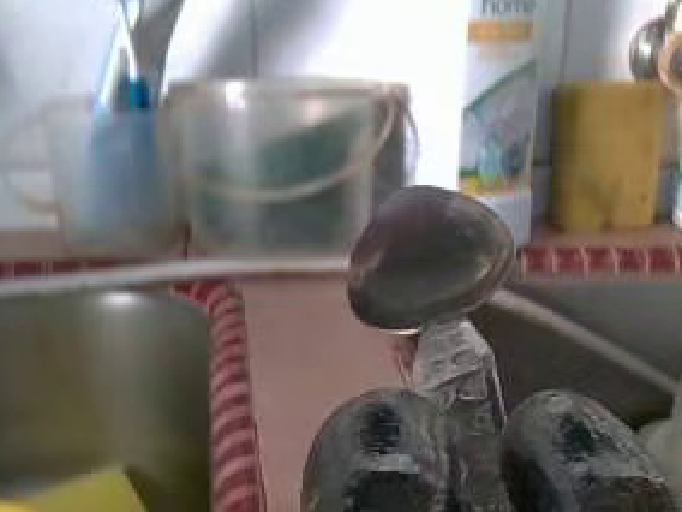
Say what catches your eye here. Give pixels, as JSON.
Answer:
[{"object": "shiny metal spoon", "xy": [433, 263]}]

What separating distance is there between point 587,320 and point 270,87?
0.752 feet

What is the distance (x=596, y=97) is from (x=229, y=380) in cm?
30.9

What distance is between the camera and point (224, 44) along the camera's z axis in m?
0.583

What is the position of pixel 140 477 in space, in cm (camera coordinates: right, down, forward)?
(-11.2, 12.4, 54.1)

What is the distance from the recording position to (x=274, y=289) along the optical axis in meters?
0.497

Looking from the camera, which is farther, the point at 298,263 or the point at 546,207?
the point at 546,207

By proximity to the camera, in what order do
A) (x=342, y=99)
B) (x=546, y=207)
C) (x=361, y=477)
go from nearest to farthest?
1. (x=361, y=477)
2. (x=342, y=99)
3. (x=546, y=207)

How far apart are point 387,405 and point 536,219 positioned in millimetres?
541

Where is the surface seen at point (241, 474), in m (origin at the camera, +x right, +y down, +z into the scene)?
(-0.034, 0.074, 0.326)

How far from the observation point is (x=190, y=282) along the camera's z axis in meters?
0.516

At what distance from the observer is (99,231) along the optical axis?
21.33 inches

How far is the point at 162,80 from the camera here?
540 millimetres

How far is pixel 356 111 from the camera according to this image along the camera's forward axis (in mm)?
502

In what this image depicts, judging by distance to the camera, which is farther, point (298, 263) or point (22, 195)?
point (22, 195)

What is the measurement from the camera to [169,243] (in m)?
0.550

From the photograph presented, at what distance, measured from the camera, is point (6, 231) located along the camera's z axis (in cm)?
58.9

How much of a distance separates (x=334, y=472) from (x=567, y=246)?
1.691 feet
